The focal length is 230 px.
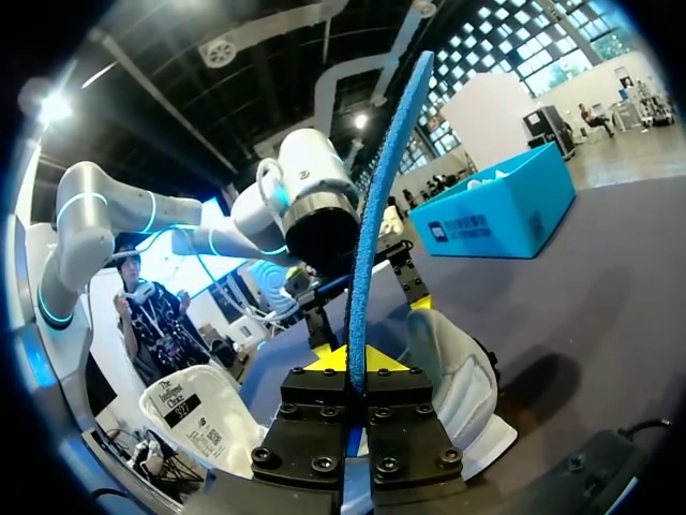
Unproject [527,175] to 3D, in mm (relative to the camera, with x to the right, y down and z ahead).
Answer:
(288, -150, 281)

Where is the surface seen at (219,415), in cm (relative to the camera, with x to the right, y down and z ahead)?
(-9.5, 10.4, 10.6)

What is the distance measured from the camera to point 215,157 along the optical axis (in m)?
4.60

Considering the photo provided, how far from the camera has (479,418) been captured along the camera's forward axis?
0.10m

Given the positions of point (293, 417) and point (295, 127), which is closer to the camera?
point (293, 417)

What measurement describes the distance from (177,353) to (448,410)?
1.55 m

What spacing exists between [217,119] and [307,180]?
5.52m

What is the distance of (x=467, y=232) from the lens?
42.2 cm

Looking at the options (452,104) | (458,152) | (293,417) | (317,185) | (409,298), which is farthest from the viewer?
(458,152)

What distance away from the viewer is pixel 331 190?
10.72 inches

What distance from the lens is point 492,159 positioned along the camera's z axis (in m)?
4.57

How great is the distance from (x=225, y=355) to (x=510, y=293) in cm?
376.0

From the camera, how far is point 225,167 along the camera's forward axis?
5178mm

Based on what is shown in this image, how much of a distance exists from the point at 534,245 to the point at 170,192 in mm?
6490

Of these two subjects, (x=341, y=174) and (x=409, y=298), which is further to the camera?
(x=341, y=174)

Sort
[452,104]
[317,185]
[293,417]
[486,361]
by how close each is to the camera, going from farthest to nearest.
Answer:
1. [452,104]
2. [317,185]
3. [486,361]
4. [293,417]

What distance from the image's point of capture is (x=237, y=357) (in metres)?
3.20

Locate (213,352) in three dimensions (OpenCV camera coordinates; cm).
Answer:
(-208.1, 127.6, 259.1)

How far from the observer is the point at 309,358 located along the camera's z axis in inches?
17.92

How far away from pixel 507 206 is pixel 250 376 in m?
0.72

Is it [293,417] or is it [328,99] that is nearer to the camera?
[293,417]

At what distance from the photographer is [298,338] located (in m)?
0.63

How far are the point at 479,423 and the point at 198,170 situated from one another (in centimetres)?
626.0
